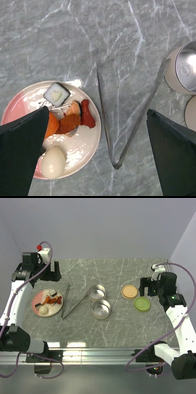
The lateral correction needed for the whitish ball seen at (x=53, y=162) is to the left.
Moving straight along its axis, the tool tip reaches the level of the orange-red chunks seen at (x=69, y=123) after 3.6 inches.
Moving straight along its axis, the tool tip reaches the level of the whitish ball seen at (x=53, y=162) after 0.9 inches.
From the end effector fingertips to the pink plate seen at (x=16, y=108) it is 11.0 inches.
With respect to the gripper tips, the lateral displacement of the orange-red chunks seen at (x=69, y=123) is 2.6 inches to the left.
